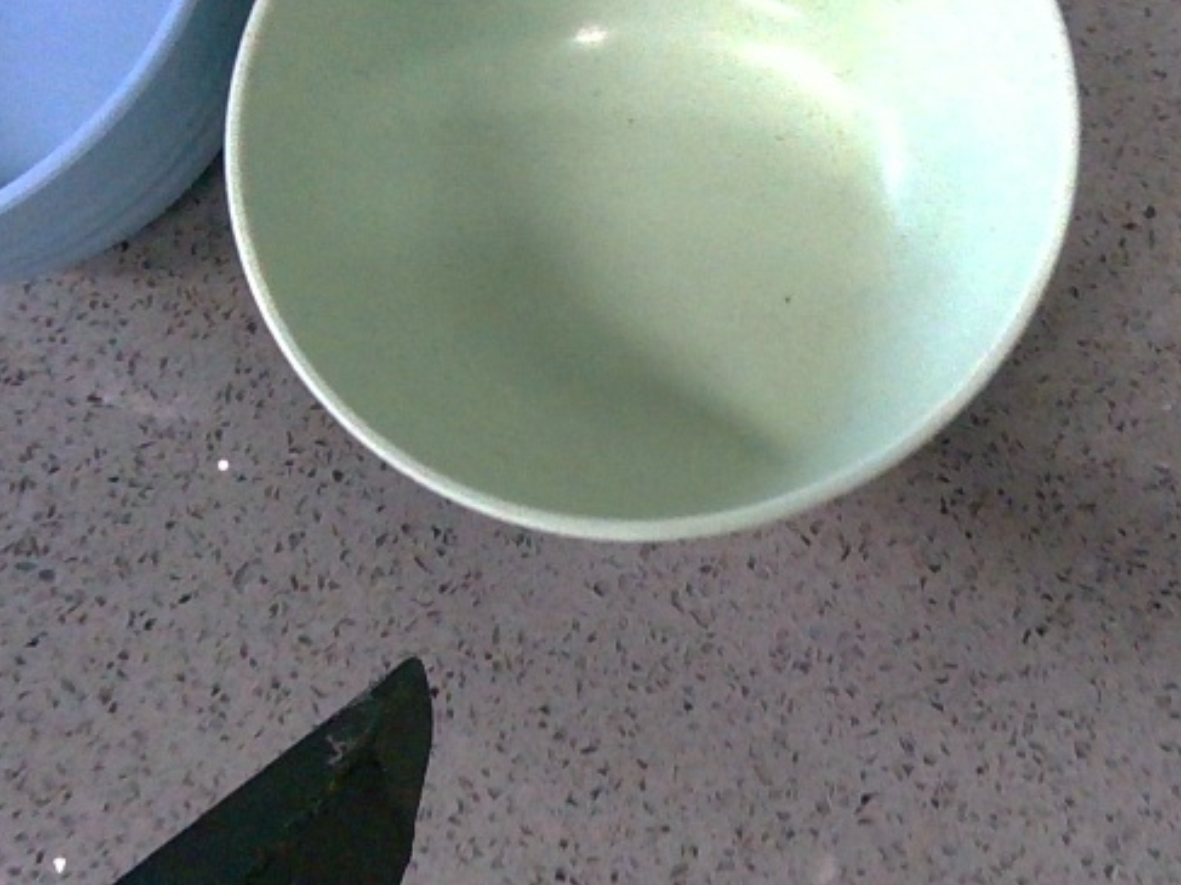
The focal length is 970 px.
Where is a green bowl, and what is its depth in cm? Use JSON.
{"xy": [653, 190], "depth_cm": 20.5}
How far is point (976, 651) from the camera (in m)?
0.192
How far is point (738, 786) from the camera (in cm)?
19.0
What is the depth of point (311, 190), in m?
0.162
